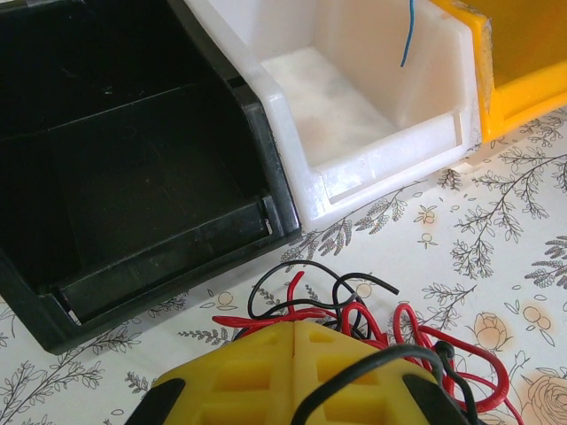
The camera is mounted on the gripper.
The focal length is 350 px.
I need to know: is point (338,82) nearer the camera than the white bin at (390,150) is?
no
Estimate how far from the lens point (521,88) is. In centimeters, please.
The depth is 20.4cm.
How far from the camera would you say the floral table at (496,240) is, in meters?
Close to 0.201m.
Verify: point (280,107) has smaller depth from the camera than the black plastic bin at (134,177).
yes
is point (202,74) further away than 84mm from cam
yes
